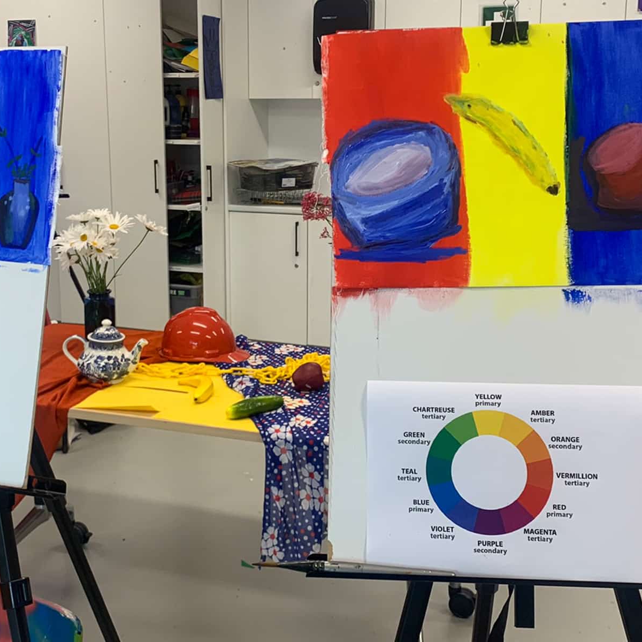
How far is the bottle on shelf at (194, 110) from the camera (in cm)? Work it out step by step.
Edge pixels: (192, 88), (194, 138)
Actual size ≈ 24.8 cm
Size in pixels = √((194 − 192)² + (138 − 88)²) = 50 px
Focal length ≈ 780 px
Depth = focal length × actual size ÷ size in pixels = 780 × 24.8 ÷ 50 = 386.9 cm
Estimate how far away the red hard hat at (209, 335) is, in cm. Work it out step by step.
Edge pixels: (160, 350), (248, 354)
Actual size ≈ 23.2 cm
Size in pixels = √((248 − 160)² + (354 − 350)²) = 88 px
Depth = focal length × actual size ÷ size in pixels = 780 × 23.2 ÷ 88 = 205.6 cm
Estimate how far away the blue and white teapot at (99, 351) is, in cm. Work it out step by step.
Edge pixels: (68, 337), (133, 371)
Actual size ≈ 17.3 cm
Size in pixels = √((133 − 68)² + (371 − 337)²) = 73 px
Depth = focal length × actual size ÷ size in pixels = 780 × 17.3 ÷ 73 = 184.8 cm
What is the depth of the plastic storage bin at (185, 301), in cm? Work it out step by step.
Edge pixels: (169, 299), (202, 299)
Actual size ≈ 17.4 cm
Size in pixels = 202 − 169 = 33 px
Depth = focal length × actual size ÷ size in pixels = 780 × 17.4 ÷ 33 = 411.3 cm
